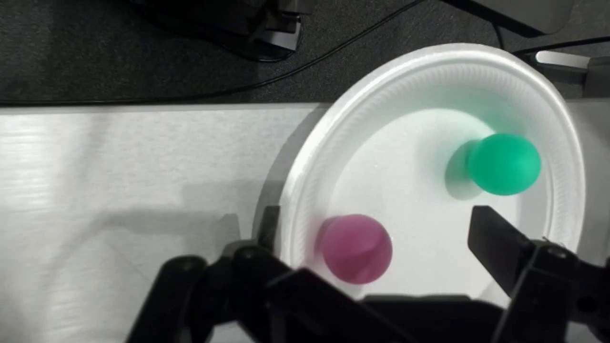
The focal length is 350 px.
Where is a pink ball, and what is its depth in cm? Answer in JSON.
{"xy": [358, 249], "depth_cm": 18.9}
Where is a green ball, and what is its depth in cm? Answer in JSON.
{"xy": [505, 164], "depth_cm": 20.6}
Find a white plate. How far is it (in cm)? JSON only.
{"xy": [409, 190], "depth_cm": 23.0}
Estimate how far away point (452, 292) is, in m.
0.253
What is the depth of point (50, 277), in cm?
17.7
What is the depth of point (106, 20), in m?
0.835
